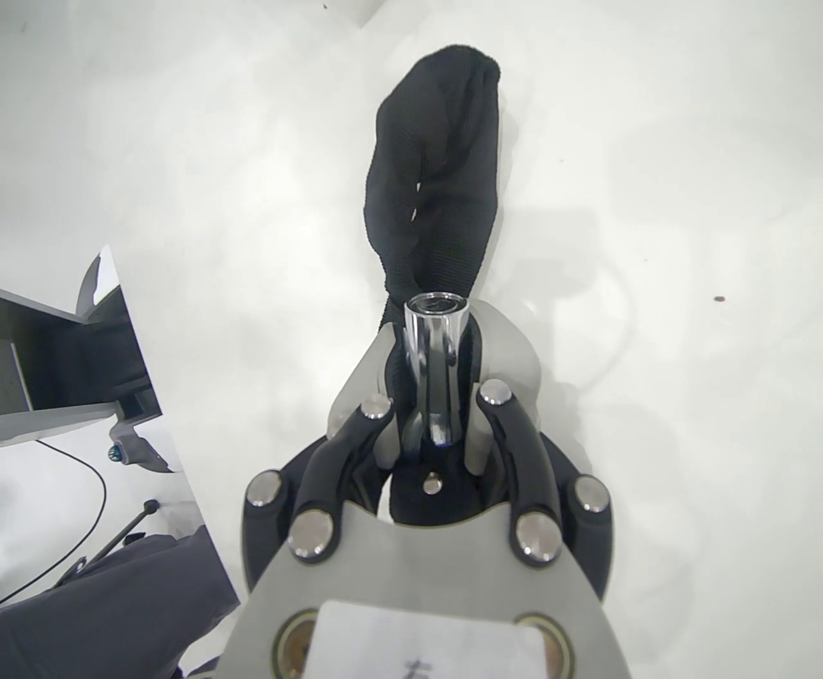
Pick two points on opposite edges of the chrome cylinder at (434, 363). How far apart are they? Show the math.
Actual size ≈ 5.4 cm
Edge pixels: (432, 444), (437, 292)
Apparent size = √((437 − 432)² + (444 − 292)²) = 152 px
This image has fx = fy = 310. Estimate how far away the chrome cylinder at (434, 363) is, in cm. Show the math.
Depth = focal length × actual size / apparent size = 310 × 5.4 / 152 = 11.0 cm
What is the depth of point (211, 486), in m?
0.20
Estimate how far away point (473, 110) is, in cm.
11.1
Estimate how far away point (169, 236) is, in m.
0.19
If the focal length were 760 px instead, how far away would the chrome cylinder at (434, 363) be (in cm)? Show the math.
Depth = focal length × actual size / apparent size = 760 × 5.4 / 152 = 27.0 cm
